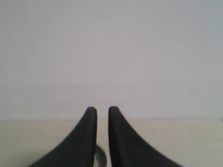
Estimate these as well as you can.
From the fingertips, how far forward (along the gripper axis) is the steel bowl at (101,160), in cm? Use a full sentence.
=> The remaining forward travel before the fingers are even with the steel bowl at (101,160) is 29 cm.
